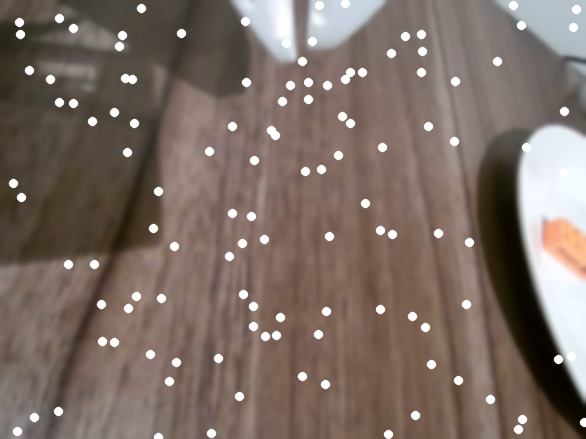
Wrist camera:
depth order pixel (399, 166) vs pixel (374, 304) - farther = Pixel (399, 166).
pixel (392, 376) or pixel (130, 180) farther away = Pixel (392, 376).
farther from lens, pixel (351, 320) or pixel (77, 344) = Pixel (351, 320).
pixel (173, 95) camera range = 4.9 inches.
